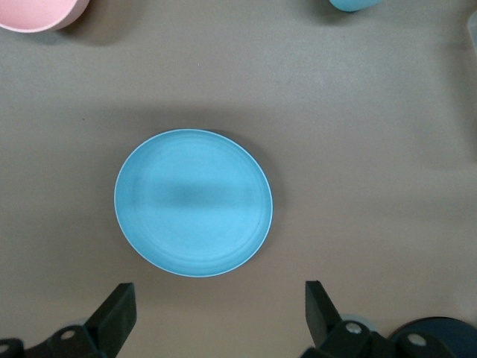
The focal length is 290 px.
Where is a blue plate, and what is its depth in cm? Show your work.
Location: (194, 206)
Edge pixels: (115, 202), (271, 202)
Size in pixels = 271 − 115 = 156 px
Real size ≈ 20.2 cm
Depth = focal length × real size ÷ size in pixels = 290 × 20.2 ÷ 156 = 37.6 cm
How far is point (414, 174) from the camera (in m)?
0.356
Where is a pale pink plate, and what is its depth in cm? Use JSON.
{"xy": [20, 15], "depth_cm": 30.2}
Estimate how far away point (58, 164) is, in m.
0.377
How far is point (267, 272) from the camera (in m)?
0.410
